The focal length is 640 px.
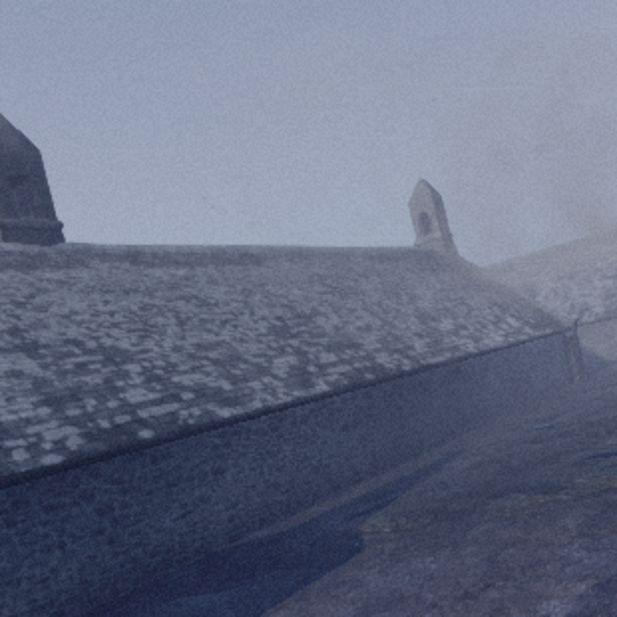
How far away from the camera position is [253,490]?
1574 cm

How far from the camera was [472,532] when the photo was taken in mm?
10890

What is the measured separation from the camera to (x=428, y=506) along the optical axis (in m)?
13.6

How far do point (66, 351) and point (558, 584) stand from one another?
1251 cm

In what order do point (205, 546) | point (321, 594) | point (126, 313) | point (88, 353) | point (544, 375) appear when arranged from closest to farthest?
1. point (321, 594)
2. point (205, 546)
3. point (88, 353)
4. point (126, 313)
5. point (544, 375)

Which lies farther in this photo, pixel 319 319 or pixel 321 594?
pixel 319 319

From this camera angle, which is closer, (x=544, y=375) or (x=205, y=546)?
(x=205, y=546)

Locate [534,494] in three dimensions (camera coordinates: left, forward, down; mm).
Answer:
(-4684, 12310, 3855)

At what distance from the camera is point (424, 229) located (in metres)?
37.5

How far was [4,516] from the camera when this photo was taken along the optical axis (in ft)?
38.9

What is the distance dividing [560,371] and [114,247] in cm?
2149

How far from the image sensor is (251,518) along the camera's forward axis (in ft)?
50.8

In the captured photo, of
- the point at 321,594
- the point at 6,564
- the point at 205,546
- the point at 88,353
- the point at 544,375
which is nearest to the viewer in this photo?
the point at 321,594

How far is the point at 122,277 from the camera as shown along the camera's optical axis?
69.3 feet

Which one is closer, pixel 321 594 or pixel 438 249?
pixel 321 594

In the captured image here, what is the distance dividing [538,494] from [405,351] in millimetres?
10637

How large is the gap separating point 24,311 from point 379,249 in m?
19.2

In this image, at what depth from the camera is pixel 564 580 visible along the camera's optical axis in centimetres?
777

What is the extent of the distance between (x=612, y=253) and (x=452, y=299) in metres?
20.6

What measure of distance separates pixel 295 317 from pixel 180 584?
11.1 metres

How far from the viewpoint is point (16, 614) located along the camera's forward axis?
11.5 metres

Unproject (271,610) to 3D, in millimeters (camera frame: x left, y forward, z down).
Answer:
(550, 9695, 4735)

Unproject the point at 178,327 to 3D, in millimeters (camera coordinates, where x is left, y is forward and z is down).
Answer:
(3598, 19103, 646)
